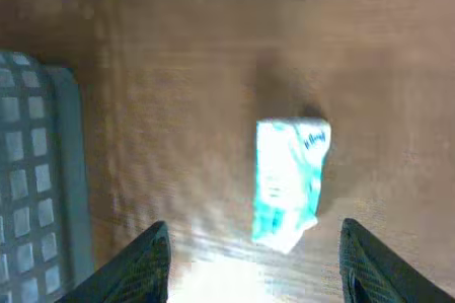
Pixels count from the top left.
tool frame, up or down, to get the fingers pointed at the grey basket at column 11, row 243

down

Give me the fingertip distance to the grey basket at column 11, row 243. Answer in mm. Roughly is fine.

316

